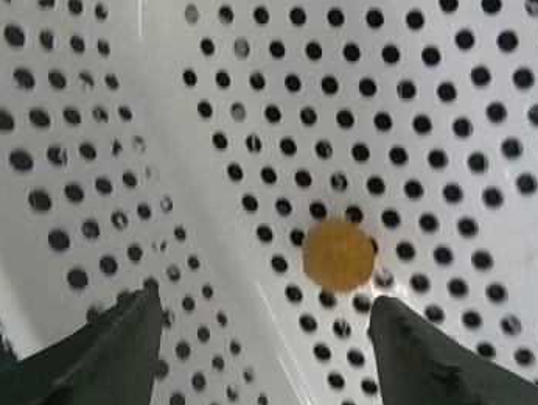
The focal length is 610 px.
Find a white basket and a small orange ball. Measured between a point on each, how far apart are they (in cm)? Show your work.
White basket: at (10, 83), depth ≈ 16.4 cm
Small orange ball: at (338, 251), depth ≈ 18.7 cm
Gap across the image ≈ 10.2 cm
Depth gap = 18.7 - 16.4 = 2.3 cm
Straight-line distance = sqrt(gap across the image^2 + depth gap^2) = sqrt(10.2^2 + 2.3^2) = 10.5 cm
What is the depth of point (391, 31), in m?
0.18
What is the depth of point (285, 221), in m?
0.21
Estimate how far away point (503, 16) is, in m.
0.17
